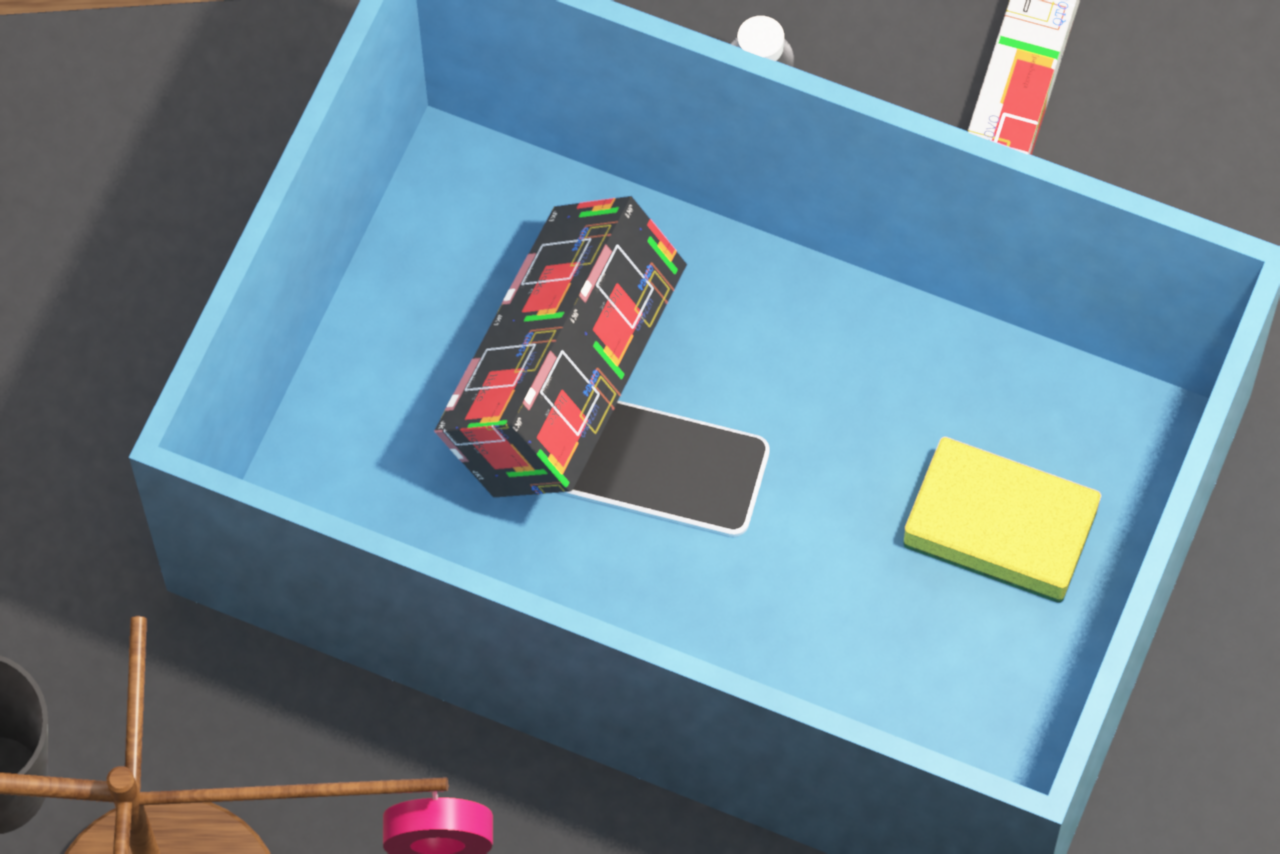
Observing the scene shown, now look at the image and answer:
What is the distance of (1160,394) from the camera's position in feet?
9.659

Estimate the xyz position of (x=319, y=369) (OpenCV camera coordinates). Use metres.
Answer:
(-0.212, -0.038, 2.956)

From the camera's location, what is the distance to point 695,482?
2.913 m

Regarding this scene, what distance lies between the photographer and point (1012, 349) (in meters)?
2.958

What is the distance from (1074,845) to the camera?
111.17 inches

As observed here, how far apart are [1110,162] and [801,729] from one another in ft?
1.856

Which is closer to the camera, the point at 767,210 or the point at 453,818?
the point at 453,818

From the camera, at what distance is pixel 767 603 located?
2.887 metres

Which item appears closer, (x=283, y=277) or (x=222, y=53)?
(x=283, y=277)

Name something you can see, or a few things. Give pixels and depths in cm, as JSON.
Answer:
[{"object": "sponge", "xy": [1001, 519], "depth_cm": 287.6}, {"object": "phone", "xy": [675, 470], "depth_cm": 291.6}]

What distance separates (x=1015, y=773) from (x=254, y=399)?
1.781 ft

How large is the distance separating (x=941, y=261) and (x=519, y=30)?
0.315m

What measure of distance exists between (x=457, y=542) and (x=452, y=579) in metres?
0.244

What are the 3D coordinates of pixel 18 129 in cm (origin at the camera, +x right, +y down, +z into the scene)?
(-42.1, -20.2, 303.2)

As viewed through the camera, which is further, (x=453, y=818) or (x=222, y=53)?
(x=222, y=53)

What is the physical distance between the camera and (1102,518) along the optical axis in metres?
2.909

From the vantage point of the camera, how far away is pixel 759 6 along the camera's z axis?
3065mm

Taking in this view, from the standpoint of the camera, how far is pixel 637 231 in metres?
2.902
